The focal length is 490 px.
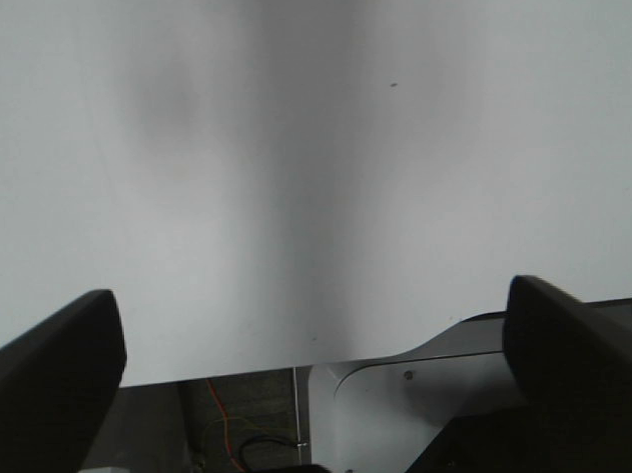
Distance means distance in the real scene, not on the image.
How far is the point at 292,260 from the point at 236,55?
10.7cm

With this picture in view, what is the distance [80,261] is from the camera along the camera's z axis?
0.249m

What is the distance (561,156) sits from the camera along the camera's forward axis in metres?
0.258

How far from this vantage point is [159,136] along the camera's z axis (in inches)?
8.95

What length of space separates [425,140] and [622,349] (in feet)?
0.566

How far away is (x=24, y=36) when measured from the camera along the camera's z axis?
0.203 meters

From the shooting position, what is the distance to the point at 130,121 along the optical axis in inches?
8.77

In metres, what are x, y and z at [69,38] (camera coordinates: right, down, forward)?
(-0.103, -0.083, 0.205)

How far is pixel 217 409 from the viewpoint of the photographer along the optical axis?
102.7 cm

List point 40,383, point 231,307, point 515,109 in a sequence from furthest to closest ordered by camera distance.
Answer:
point 231,307 > point 515,109 > point 40,383

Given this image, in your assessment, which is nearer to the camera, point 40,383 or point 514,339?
point 40,383

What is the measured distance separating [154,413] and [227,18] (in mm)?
709

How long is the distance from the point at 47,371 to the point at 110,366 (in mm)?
25

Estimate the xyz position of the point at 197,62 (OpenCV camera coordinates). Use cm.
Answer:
(-5.2, -7.7, 21.6)

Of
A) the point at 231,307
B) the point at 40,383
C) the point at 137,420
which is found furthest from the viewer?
the point at 137,420

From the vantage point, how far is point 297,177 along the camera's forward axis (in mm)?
244

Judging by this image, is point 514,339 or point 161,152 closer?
point 514,339

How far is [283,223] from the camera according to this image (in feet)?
0.833

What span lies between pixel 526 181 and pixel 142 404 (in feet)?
2.124

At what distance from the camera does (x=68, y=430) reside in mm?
99

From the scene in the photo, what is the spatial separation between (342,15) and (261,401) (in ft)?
3.075

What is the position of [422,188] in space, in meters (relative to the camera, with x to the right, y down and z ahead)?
(0.055, -0.025, 0.255)

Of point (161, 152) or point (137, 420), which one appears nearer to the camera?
point (161, 152)
